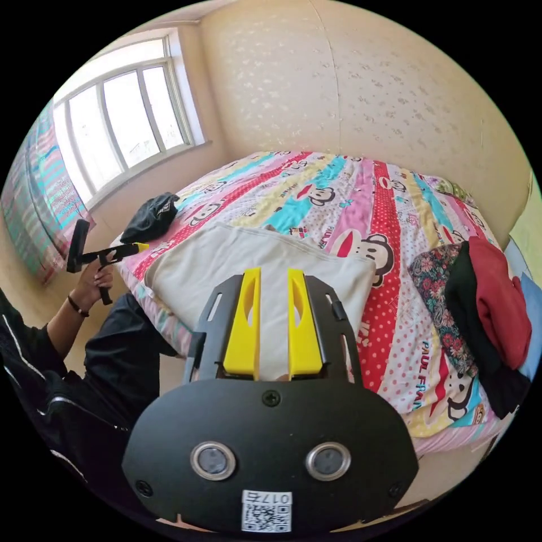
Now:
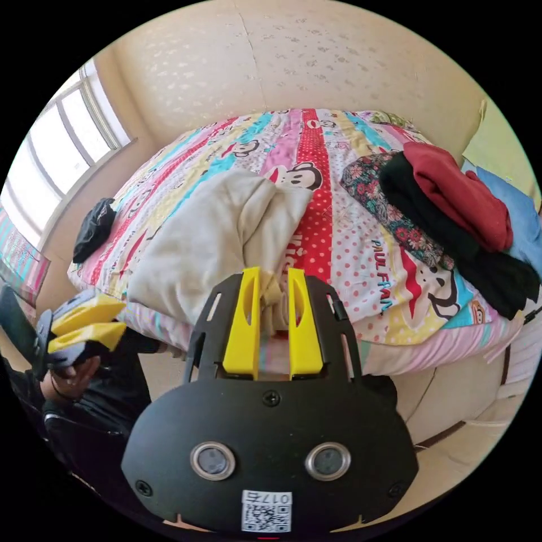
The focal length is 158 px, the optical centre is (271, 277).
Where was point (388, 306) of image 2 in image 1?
[417, 407]
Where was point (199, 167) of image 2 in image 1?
[273, 201]
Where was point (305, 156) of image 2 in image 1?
[379, 226]
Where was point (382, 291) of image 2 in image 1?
[417, 393]
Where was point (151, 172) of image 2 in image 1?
[220, 183]
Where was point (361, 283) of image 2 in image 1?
[405, 384]
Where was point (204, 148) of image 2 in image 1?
[278, 178]
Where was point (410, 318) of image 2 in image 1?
[428, 416]
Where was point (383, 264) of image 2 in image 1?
[425, 367]
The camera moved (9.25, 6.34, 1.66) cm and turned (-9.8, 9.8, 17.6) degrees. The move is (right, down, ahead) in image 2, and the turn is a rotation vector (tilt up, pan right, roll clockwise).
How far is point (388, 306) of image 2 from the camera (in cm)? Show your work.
Same point in image 1: (417, 407)
Lens distortion: too large to triangulate
Depth: about 18.3 cm
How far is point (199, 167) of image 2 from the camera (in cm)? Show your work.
Same point in image 1: (273, 201)
Lens distortion: too large to triangulate
Depth: about 50.9 cm
